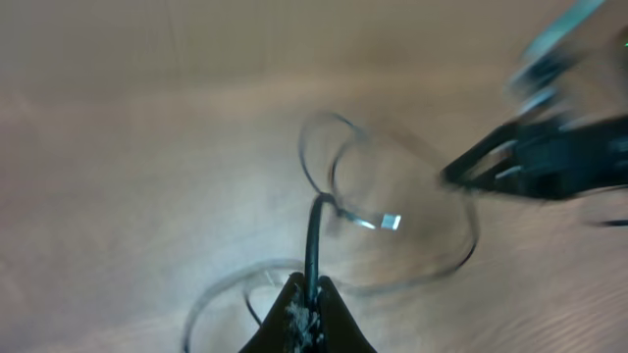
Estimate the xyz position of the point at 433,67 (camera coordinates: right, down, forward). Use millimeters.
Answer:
(279, -259, 749)

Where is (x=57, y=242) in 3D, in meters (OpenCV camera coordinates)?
(-0.354, 0.090, 0.433)

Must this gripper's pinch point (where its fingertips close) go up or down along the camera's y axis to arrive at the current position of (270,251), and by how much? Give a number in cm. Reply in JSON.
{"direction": "down", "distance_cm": 8.2}

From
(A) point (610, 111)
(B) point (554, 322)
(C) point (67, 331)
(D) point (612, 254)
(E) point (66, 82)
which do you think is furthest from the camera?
(A) point (610, 111)

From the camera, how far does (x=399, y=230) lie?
55.8 centimetres

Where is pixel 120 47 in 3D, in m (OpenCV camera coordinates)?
(-0.290, -0.193, 0.470)

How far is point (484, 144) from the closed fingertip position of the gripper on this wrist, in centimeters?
26.1

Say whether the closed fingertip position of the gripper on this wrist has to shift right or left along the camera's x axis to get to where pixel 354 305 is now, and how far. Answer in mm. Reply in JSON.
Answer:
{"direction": "right", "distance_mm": 62}

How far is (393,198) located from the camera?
1.915 ft

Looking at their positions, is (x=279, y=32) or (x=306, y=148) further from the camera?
(x=306, y=148)

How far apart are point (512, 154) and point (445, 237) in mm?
324

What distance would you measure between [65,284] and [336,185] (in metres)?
0.42

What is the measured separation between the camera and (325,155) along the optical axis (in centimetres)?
58.9

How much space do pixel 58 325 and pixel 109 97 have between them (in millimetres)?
355

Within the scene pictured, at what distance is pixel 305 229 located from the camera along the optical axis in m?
0.52

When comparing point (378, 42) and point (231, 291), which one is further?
point (378, 42)

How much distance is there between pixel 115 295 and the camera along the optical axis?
1.385 feet

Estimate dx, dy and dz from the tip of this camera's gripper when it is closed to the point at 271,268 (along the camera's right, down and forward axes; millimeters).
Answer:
(-65, 104, 387)

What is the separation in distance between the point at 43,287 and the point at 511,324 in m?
0.70

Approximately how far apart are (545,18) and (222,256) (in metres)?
0.84

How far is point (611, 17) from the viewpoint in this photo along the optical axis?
2.236 feet

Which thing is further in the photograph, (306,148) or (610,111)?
(610,111)

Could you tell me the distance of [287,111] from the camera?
61.3 cm

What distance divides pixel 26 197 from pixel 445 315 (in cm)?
65.4

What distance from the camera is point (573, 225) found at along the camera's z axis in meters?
0.65

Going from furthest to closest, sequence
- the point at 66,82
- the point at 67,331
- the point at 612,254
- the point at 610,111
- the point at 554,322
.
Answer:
the point at 610,111 → the point at 612,254 → the point at 554,322 → the point at 66,82 → the point at 67,331

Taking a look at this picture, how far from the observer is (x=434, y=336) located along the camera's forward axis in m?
0.49
